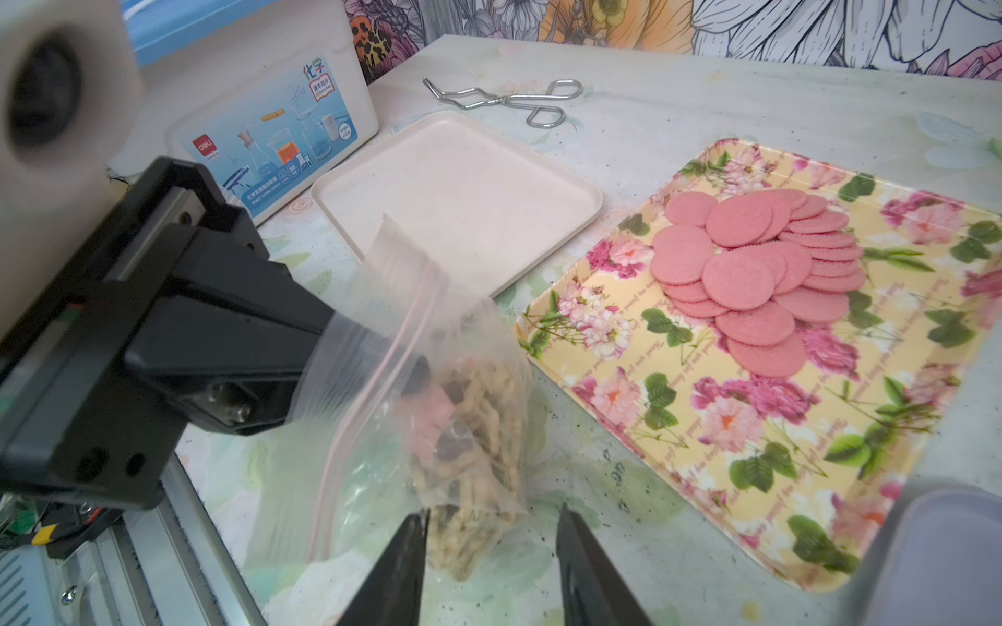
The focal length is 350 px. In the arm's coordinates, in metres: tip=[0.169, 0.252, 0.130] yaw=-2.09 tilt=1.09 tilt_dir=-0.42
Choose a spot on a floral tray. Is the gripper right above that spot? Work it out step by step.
Floral tray: at (813, 433)
Where the gripper would land: (536, 561)
Error right in the image: about 0.163 m
Error up in the image: about 0.059 m
Image right, in the arm's axes = (cos(yaw), sin(yaw)) = (cos(-2.09), sin(-2.09)) = (-0.496, -0.868)
Image up, in the arm's axes = (-sin(yaw), cos(yaw)) = (0.868, -0.496)
Move = error right * image right + error up * image up = 0.163 * (-0.496, -0.868) + 0.059 * (0.868, -0.496) = (-0.030, -0.171) m
Goal = tip + move = (0.169, 0.252) + (-0.030, -0.171) = (0.139, 0.081) m
Length of the move = sqrt((-0.030)^2 + (-0.171)^2) = 0.174 m
Lined up (within 0.02 m)? 0.174 >= 0.02, so no
